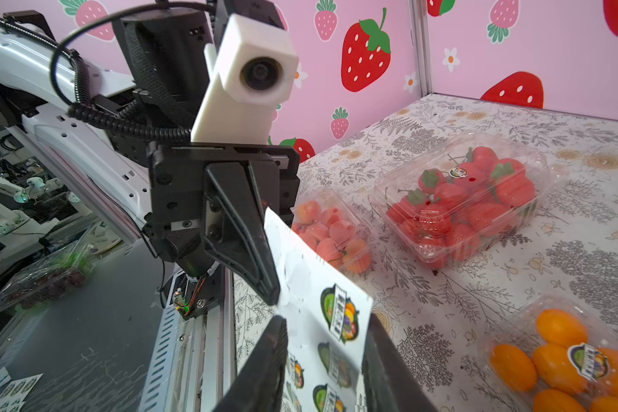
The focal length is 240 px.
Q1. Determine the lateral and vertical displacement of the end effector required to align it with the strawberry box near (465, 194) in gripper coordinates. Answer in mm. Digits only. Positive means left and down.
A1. -188, 55

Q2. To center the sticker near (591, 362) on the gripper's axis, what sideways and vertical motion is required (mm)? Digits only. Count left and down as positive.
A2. -203, 100

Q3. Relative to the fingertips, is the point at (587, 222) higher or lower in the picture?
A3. higher

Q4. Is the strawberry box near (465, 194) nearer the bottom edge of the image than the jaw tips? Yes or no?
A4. no

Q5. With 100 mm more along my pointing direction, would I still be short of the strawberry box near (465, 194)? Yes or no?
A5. yes

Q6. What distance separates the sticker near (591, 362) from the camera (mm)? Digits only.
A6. 182

